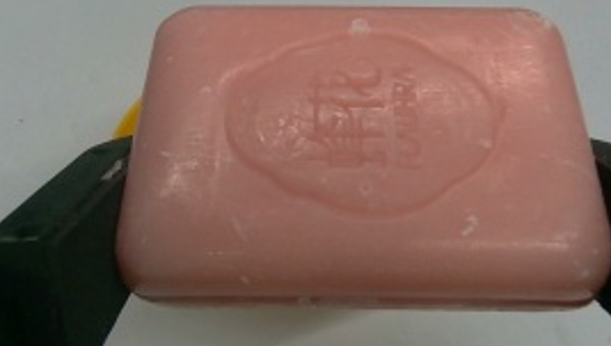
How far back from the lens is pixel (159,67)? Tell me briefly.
About 3.3 inches.
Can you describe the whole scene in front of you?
A pink, rounded rectangular bar of soap fills most of the view, with raised lettering inside a wavy-edged oval and a few small white specks on its surface. Dark gripper jaws are on its left and right. Behind it is a plain pale surface, with a bit of something yellow-orange peeking out at the left.
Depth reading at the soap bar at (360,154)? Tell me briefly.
Somewhere near 3.0 inches.
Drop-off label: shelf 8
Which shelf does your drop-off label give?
Shelf 8.
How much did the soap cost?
I can't tell from a photo.
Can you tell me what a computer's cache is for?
A cache keeps recently or often used data close at hand so it can be fetched faster.
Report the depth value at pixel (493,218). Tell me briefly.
2.9 inches from the camera.
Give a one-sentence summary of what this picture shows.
A pink bar of soap with an embossed emblem sits between the dark jaws of my gripper, against a pale background.
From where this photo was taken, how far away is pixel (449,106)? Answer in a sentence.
Pixel (449,106) sits about 3.1 inches away.
